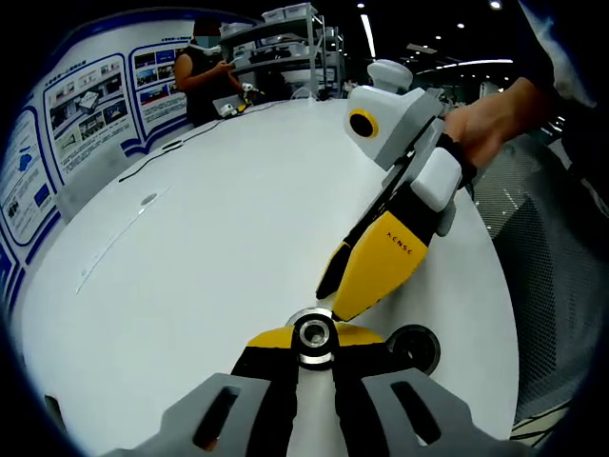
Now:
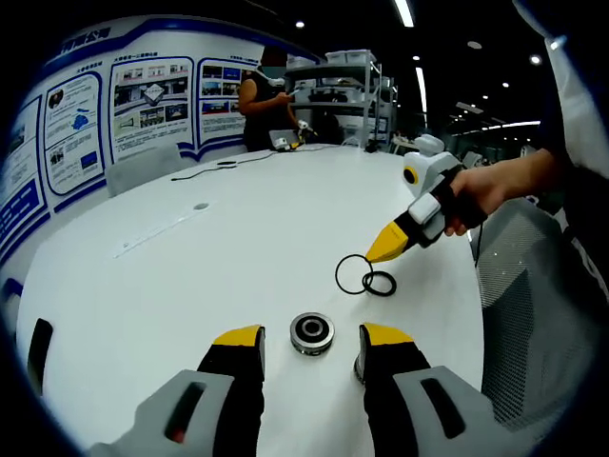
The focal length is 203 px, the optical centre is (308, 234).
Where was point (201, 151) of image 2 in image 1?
[148, 143]
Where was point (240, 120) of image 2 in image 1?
[182, 100]
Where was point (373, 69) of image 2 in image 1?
[315, 21]
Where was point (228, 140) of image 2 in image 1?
[174, 123]
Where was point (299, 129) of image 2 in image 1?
[244, 93]
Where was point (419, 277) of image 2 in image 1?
hidden
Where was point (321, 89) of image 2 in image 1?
[261, 50]
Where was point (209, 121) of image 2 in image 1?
[151, 110]
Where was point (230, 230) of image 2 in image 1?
[181, 218]
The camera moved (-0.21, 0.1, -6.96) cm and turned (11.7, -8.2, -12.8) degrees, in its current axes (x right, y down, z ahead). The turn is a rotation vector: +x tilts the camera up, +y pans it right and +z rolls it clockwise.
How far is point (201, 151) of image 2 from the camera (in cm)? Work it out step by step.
In image 1: (148, 143)
Lens distortion: too large to triangulate
Estimated depth ≈ 194.4 cm
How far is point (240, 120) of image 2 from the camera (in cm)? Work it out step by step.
In image 1: (182, 100)
Lens distortion: too large to triangulate
Estimated depth ≈ 216.1 cm
